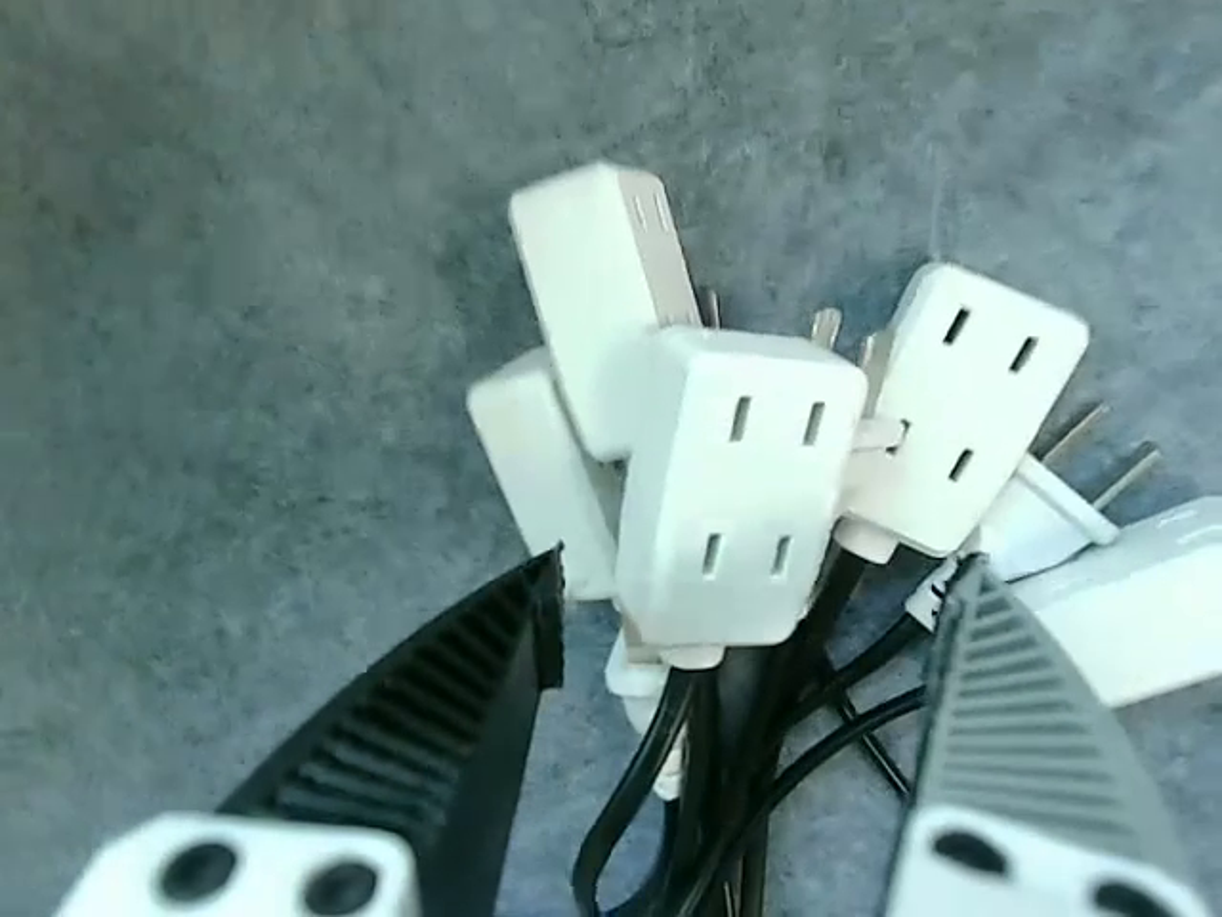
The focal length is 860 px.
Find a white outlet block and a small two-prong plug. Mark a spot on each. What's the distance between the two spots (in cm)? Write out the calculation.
White outlet block: at (749, 419), depth ≈ 12.9 cm
Small two-prong plug: at (1041, 520), depth ≈ 16.0 cm
Gap in the image plane ≈ 6.1 cm
Depth gap = 16.0 - 12.9 = 3.1 cm
Total distance = √(gap in the image plane² + depth gap²) = √(6.1² + 3.1²) = 6.8 cm
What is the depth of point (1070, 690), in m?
0.098
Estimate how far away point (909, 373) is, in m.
0.150
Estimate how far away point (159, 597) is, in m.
0.245
